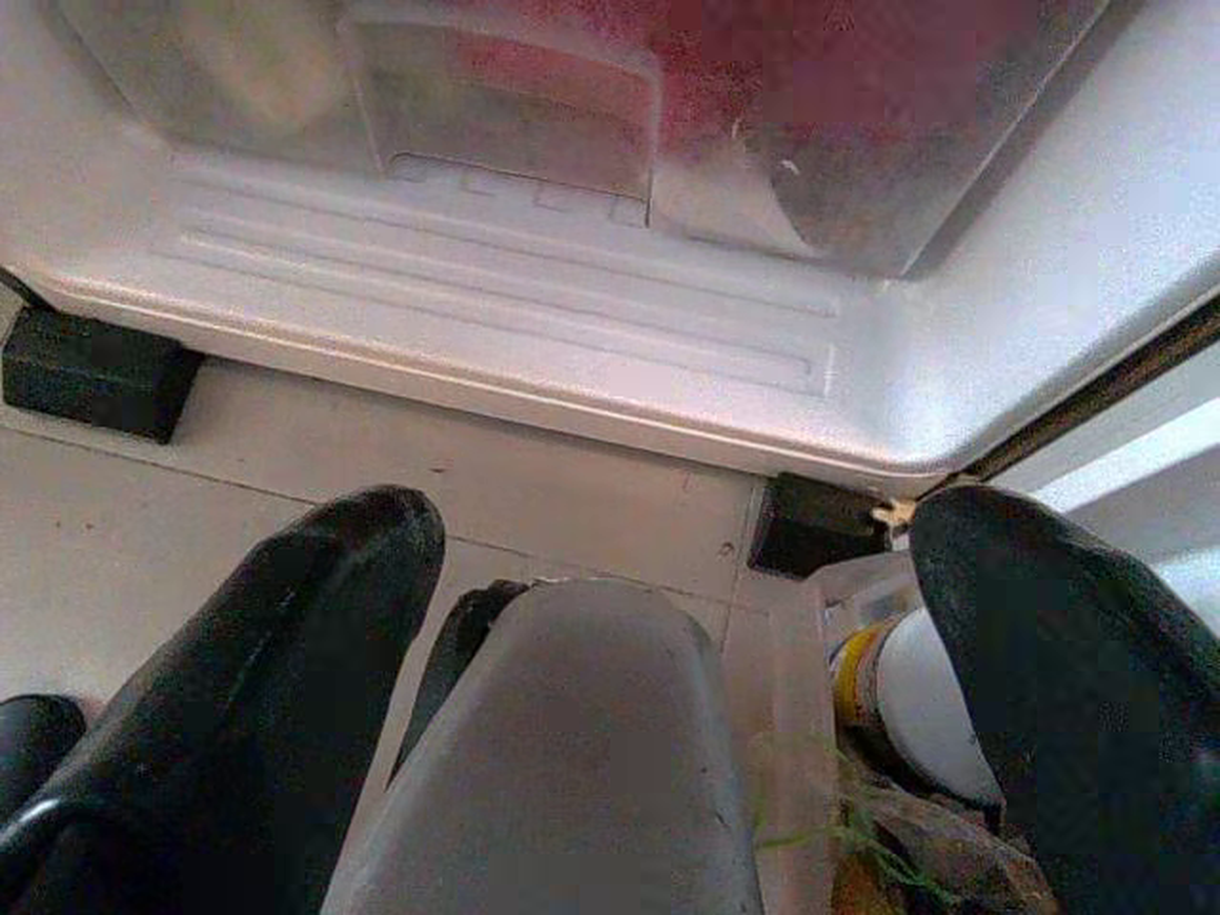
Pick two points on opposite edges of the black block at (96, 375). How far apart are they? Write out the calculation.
Physical span ≈ 7.0 cm
Edge pixels: (85, 422), (109, 324)
Span in pixels = √((109 - 85)² + (422 - 324)²) = 101 px
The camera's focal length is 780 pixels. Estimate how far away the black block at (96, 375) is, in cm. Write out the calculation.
Distance = focal length · physical span / span in pixels = 780 · 7.0 / 101 = 54.1 cm
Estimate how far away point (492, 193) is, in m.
0.484
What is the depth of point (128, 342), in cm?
51.5
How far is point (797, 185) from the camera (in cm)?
41.5
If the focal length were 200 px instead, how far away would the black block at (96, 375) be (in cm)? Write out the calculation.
Distance = focal length · physical span / span in pixels = 200 · 7.0 / 101 = 13.9 cm
